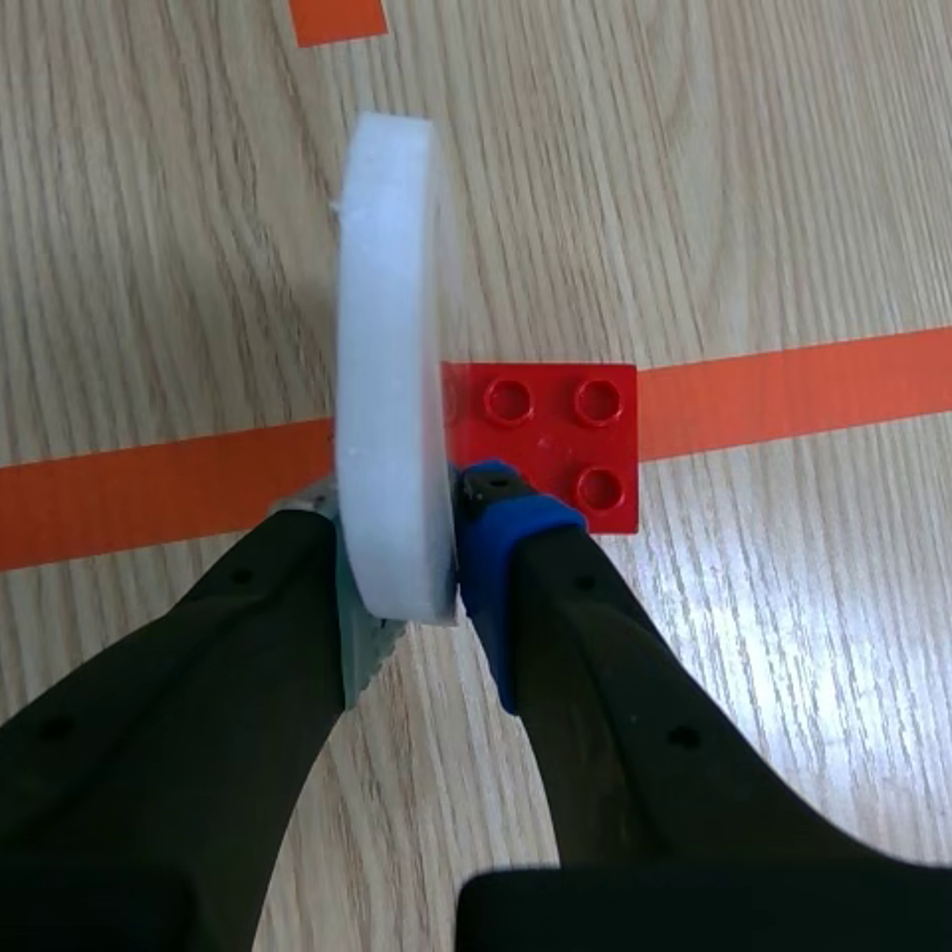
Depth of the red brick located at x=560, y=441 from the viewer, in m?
About 0.164 m from the camera.
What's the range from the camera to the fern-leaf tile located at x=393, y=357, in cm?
Estimated at 8.6 cm.
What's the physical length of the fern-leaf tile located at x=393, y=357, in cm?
That's around 6.2 cm.
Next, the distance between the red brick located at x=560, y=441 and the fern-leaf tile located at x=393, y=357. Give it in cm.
I get 8.2 cm.
